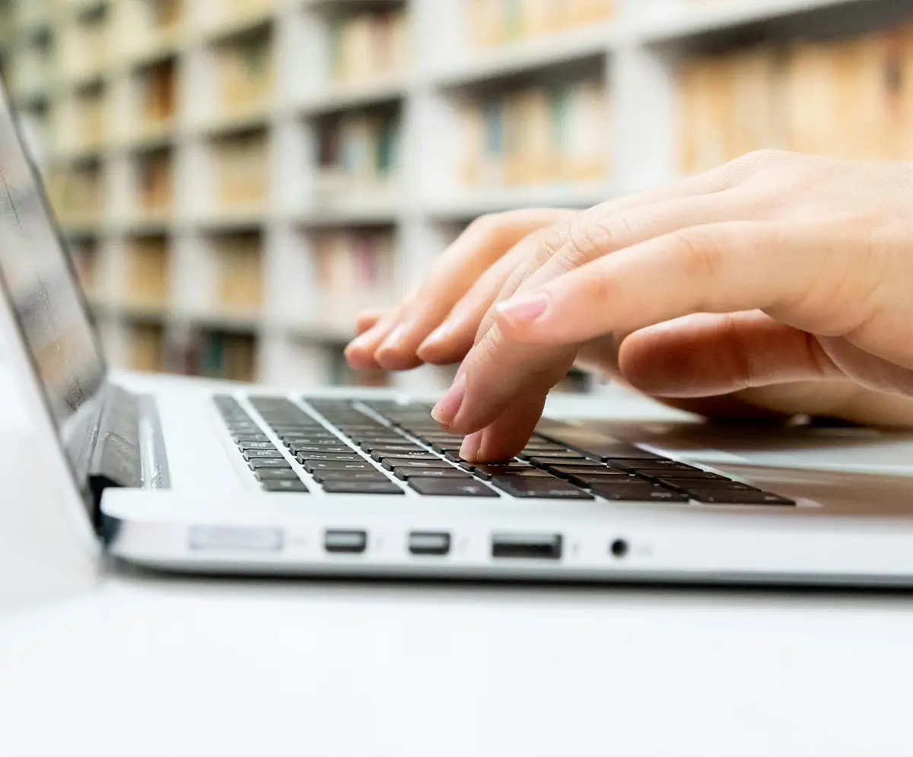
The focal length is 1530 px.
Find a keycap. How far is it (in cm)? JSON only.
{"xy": [539, 488], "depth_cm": 27.7}
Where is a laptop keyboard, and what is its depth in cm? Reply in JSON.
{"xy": [438, 463], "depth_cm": 30.1}
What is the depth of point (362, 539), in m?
0.246
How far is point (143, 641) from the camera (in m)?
0.227
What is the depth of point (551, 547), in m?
0.251
